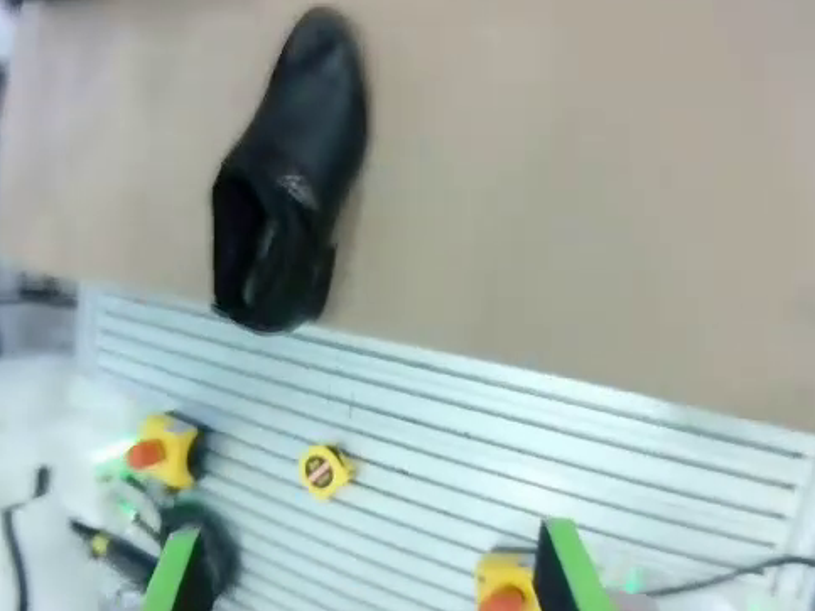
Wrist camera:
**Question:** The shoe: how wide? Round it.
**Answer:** From the image, the width of the shoe is estimated at 4 inches.

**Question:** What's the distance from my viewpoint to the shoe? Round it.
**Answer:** The shoe lies at roughly 17 inches from the camera.

